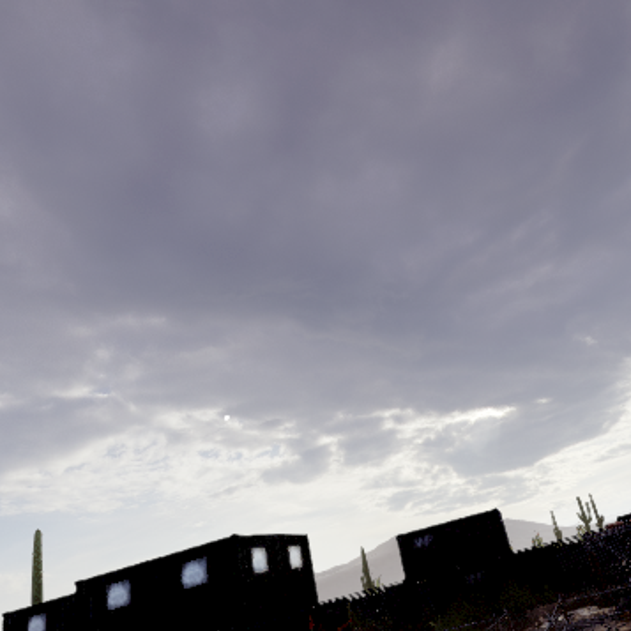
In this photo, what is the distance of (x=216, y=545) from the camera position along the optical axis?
18.0 metres

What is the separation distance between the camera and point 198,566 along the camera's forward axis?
18.0m

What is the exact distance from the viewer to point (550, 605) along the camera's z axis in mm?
24405

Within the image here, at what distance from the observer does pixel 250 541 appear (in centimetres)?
1846

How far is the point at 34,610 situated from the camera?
2324 centimetres

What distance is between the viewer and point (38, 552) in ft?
107
